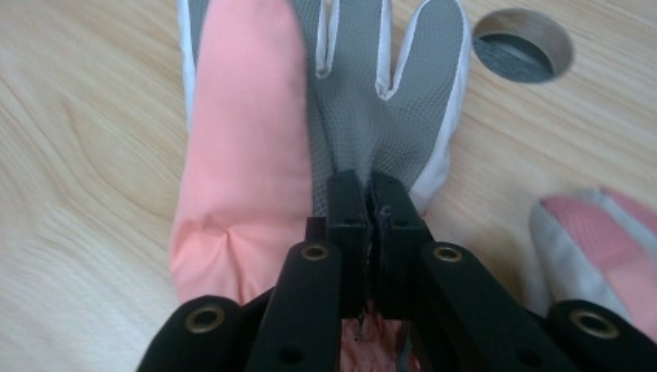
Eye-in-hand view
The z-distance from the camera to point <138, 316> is 4.9 inches.
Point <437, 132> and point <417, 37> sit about 1.6 inches from each other.
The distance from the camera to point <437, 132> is 4.6 inches.
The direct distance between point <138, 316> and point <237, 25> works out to 4.3 inches.
